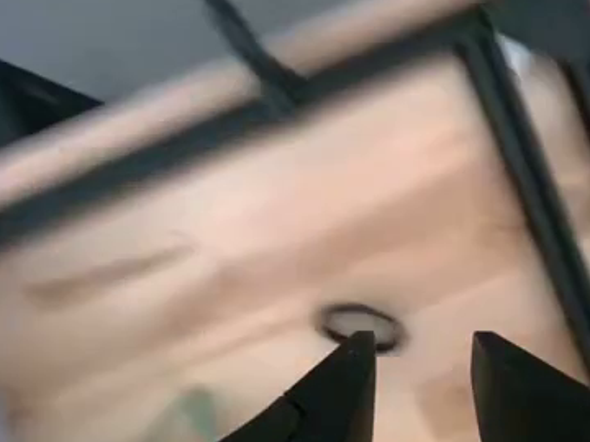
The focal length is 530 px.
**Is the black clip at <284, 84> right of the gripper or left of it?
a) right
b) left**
b

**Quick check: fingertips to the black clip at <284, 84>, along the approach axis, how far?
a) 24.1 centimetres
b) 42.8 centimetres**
a

